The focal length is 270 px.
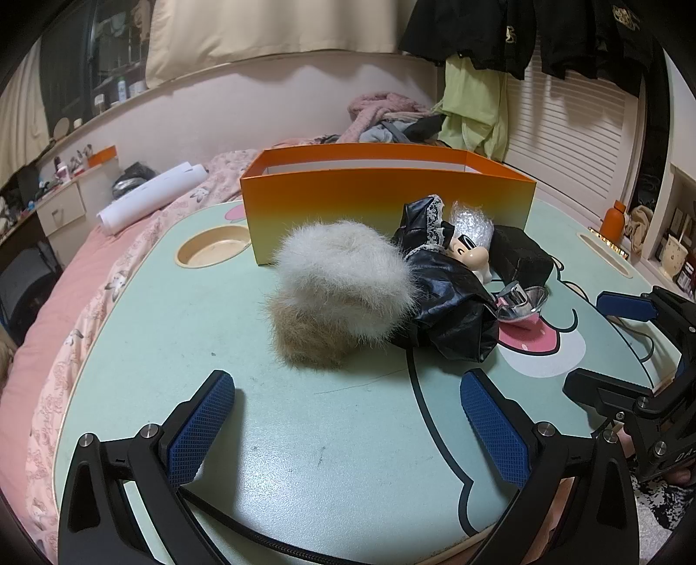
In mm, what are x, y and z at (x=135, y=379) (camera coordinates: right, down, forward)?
(-118, 47, 109)

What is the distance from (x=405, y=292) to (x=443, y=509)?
0.278 ft

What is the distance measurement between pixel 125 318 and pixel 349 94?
1436 mm

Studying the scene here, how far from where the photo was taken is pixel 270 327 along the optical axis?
0.472 feet

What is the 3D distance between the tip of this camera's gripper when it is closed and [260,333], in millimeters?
50

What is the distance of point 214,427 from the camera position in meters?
0.084

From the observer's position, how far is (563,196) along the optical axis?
2.211ft

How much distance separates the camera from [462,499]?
0.072 metres

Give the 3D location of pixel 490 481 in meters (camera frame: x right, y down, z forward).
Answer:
(0.056, 0.073, 0.075)

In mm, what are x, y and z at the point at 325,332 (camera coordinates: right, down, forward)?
(-9, 16, 111)

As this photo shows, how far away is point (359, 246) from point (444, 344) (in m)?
0.056

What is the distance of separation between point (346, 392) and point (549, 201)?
1060 mm

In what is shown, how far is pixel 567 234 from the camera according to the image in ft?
0.852

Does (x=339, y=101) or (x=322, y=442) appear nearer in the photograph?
(x=322, y=442)

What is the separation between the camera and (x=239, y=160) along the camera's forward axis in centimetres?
94.9

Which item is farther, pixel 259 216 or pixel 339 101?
pixel 339 101

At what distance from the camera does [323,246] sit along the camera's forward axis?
0.335ft

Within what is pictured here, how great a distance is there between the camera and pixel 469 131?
879 millimetres

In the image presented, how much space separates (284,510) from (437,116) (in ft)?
3.690

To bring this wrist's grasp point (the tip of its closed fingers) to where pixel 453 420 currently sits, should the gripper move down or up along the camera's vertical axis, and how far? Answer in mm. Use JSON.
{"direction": "down", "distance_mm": 19}

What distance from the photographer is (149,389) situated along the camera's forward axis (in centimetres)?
10.6

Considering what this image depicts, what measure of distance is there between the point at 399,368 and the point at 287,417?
5.6cm

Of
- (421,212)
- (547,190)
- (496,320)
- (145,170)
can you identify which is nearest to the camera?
(496,320)

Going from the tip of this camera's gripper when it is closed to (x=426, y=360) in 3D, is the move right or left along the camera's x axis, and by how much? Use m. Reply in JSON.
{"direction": "right", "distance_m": 0.039}

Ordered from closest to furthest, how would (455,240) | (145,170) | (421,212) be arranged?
(421,212) → (455,240) → (145,170)

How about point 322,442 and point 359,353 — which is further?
point 359,353

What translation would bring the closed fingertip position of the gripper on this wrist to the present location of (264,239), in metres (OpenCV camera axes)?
(-0.057, -0.073, 0.044)
